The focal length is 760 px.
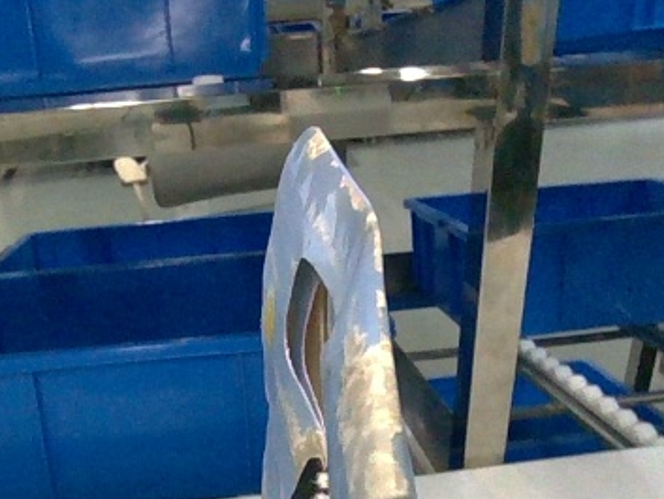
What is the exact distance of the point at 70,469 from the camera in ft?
2.214

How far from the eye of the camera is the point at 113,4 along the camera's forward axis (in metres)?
0.741

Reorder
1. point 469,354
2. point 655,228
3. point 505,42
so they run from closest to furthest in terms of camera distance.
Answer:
point 505,42
point 469,354
point 655,228

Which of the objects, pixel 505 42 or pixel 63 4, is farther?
pixel 63 4

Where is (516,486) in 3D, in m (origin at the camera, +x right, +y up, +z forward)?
(0.156, -0.202, 0.645)

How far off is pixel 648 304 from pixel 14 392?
0.899 m

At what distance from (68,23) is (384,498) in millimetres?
757

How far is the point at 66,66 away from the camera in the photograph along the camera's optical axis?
29.44 inches

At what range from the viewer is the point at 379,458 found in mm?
72

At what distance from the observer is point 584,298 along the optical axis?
112.6 cm

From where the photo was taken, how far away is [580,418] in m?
0.921

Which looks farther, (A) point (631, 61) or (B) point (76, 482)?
(B) point (76, 482)

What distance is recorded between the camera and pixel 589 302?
1.131 m

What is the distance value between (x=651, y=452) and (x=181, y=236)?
813 millimetres

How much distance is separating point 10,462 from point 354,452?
0.681 meters

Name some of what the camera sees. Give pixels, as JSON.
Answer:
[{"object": "bag", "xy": [332, 298]}]

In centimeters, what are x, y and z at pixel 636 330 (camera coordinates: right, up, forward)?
(46.0, -12.5, 119.0)

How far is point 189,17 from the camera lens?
0.759 m
